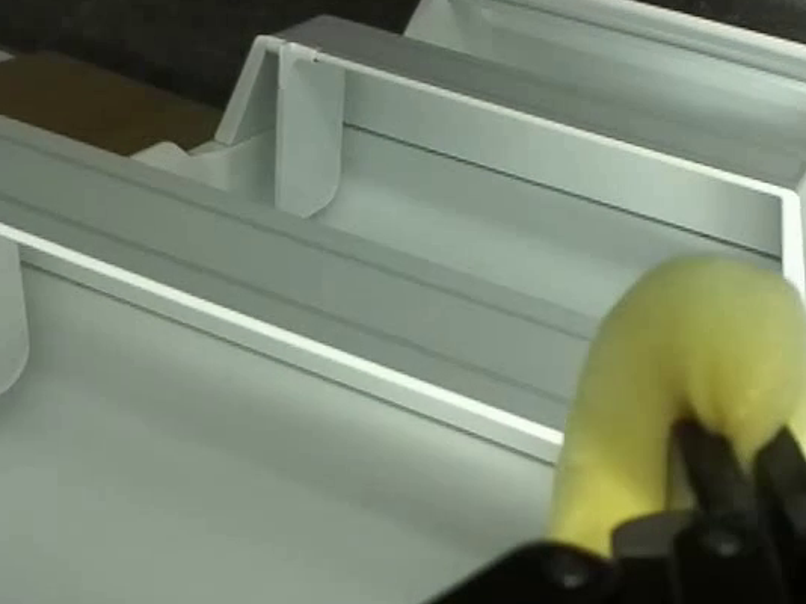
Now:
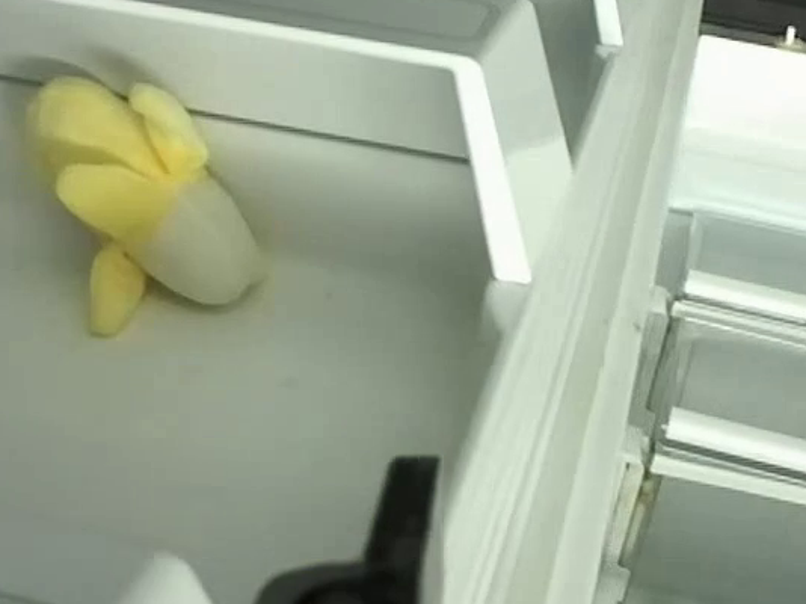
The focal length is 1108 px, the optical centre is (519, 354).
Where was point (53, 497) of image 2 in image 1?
out of view
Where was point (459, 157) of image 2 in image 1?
hidden
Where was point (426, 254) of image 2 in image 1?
hidden
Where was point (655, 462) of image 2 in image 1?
out of view
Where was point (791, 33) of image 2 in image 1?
out of view
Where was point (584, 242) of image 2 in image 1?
hidden
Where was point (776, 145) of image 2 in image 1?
out of view
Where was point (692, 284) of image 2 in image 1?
out of view
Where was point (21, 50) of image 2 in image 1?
hidden
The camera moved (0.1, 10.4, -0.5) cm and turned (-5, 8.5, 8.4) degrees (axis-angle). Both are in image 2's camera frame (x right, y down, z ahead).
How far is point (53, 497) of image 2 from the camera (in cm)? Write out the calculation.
Same point in image 1: out of view, so can't triangulate
Estimated depth ≈ 43.7 cm
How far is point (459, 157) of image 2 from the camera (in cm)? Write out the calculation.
Same point in image 1: hidden, so can't triangulate
Estimated depth ≈ 52.2 cm
